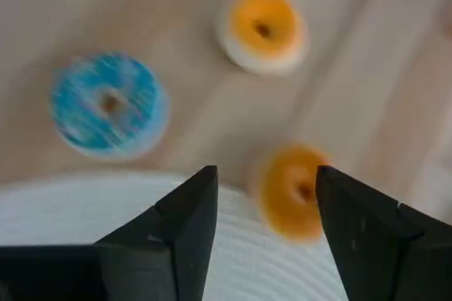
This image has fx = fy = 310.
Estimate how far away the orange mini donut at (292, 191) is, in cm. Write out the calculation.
Physical size ≈ 4.6 cm
Opposite edges: (287, 238), (296, 144)
Size in the image = √((296 − 287)² + (238 − 144)²) = 94 px
Distance from the camera = focal length × physical size ÷ size in the image = 310 × 4.6 ÷ 94 = 15.2 cm
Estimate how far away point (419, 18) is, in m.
0.224
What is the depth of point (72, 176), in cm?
13.9
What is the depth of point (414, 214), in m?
0.070
